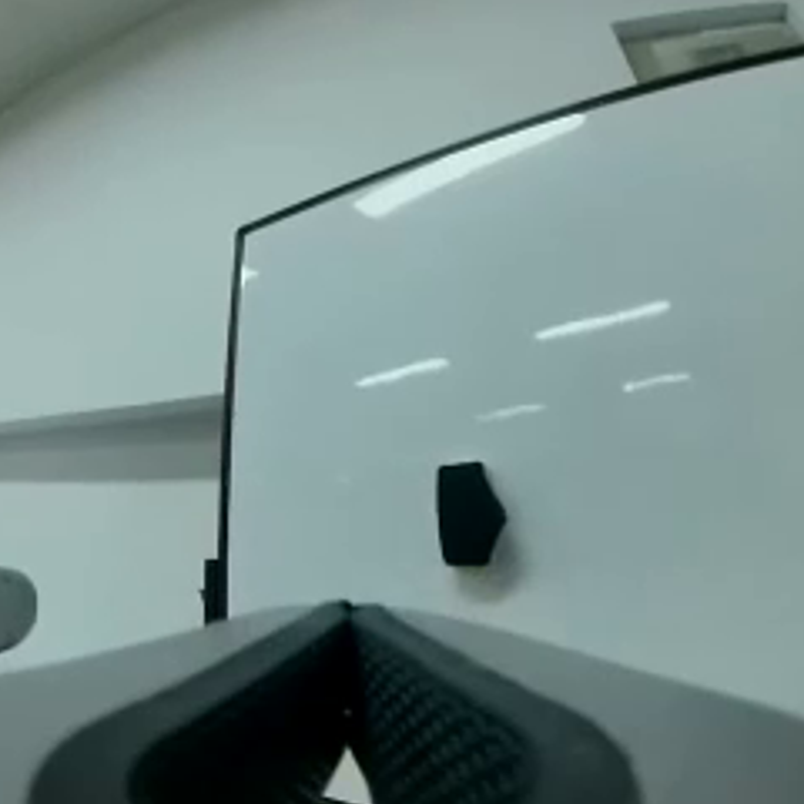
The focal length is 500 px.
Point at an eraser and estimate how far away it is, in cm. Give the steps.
Position in the image: (470, 514)
Edges: (472, 463), (472, 567)
Span in the image = 567 - 463 = 104 px
True span ≈ 11.2 cm
Depth = focal length × true span / span in the image = 500 × 11.2 / 104 = 53.8 cm
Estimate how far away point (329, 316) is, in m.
0.741
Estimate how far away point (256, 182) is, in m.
1.224
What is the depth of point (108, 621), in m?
1.128
